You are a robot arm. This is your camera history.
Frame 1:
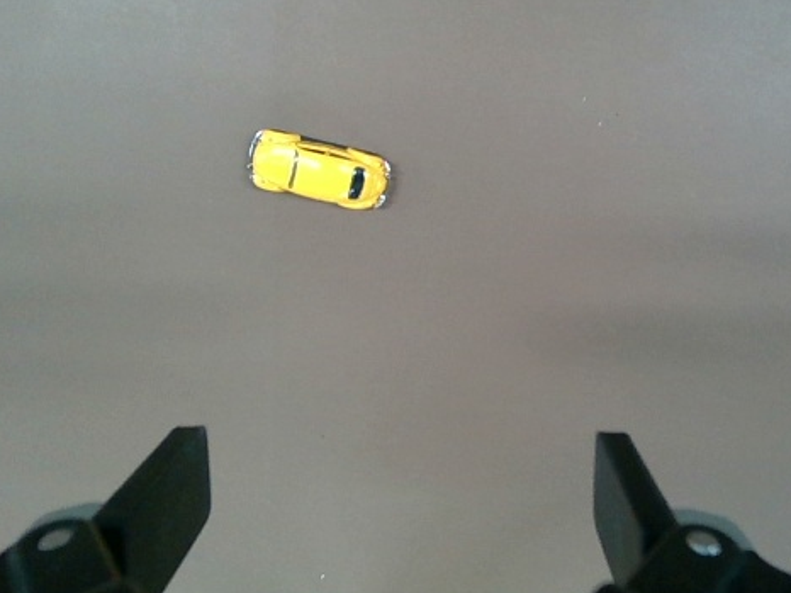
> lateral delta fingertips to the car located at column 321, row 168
left: 0.085 m
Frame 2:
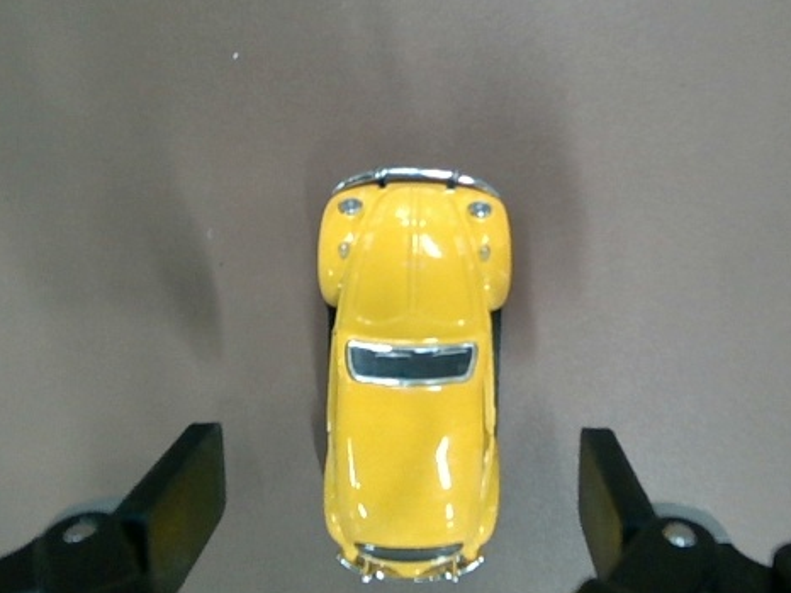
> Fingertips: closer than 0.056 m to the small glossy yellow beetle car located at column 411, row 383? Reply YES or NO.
YES
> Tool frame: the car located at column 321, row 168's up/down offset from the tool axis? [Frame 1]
up: 0.048 m
